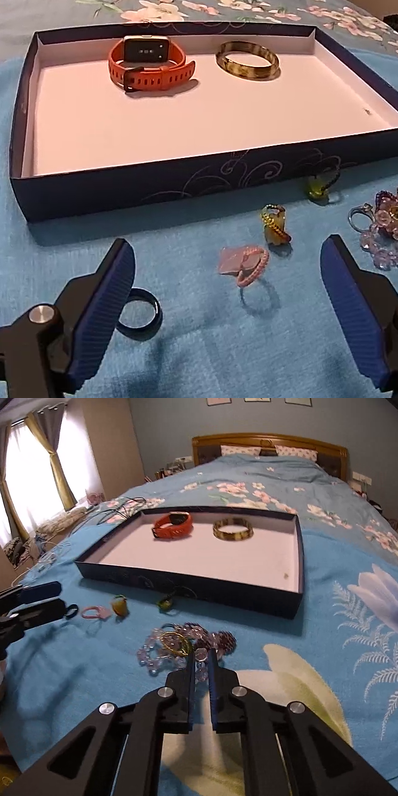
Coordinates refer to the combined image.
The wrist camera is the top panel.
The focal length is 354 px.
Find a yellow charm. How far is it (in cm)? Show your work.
Location: (275, 227)
Edge pixels: (271, 204), (279, 246)
Apparent size = sqrt((279 - 271)**2 + (246 - 204)**2) = 43 px
Real size ~ 2.3 cm
Distance from the camera = focal length * real size / apparent size = 354 * 2.3 / 43 = 18.9 cm
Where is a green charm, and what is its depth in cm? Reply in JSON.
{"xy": [318, 187], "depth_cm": 21.4}
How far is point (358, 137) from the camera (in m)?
0.221
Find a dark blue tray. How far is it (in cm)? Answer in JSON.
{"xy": [166, 196], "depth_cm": 18.9}
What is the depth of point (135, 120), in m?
0.242
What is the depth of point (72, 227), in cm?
16.8
